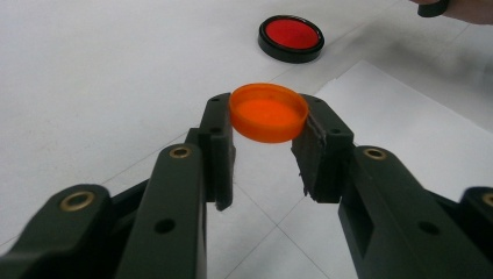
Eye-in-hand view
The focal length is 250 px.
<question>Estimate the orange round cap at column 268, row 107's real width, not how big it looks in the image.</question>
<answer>The width of the orange round cap at column 268, row 107 is 0.032 m.</answer>
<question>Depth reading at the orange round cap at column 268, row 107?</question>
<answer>Seen from the camera, the orange round cap at column 268, row 107 lies at a depth of 0.111 m.</answer>
